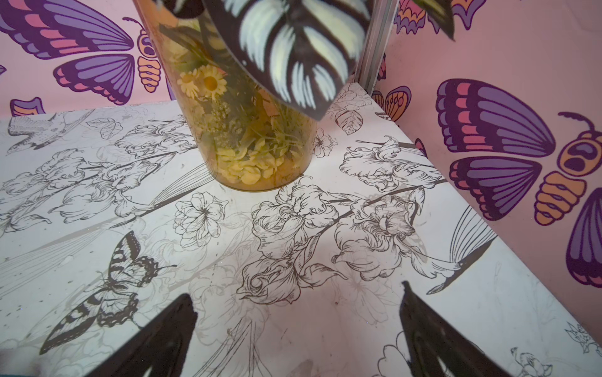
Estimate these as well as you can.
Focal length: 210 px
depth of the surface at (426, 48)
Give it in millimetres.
Roughly 318 mm.
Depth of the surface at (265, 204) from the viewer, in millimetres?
About 235 mm from the camera.
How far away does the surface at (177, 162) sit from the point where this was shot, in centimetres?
The surface at (177, 162) sits about 27.4 cm away.
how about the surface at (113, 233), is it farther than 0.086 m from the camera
Yes
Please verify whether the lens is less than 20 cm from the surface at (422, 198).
No
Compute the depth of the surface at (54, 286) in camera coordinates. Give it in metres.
0.176 m.
